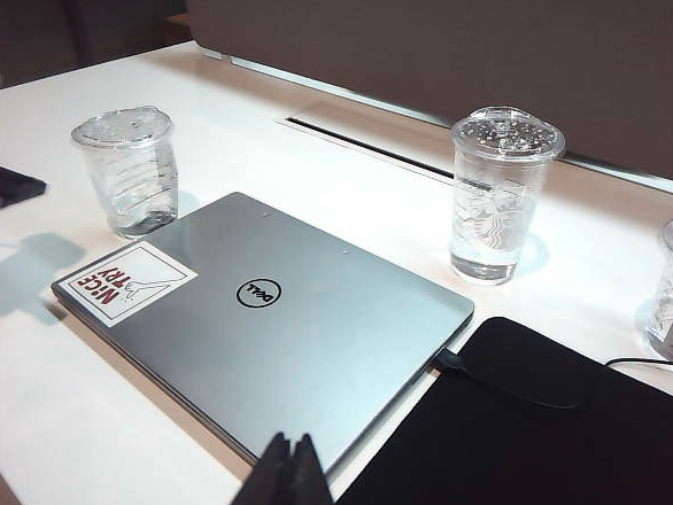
is the point at (451, 452) closer than 500 millimetres to the camera
yes
Does the camera see the point at (207, 313) at a greater distance than the point at (7, 463)?
yes
How far is the point at (46, 63) located from the point at (451, 452) in millimetres? Don't use digits.
two thousand fifteen millimetres
Where along the depth axis is the point at (46, 63), counting from the camera in millimetres? Don't use digits.
one thousand eight hundred fifty-one millimetres
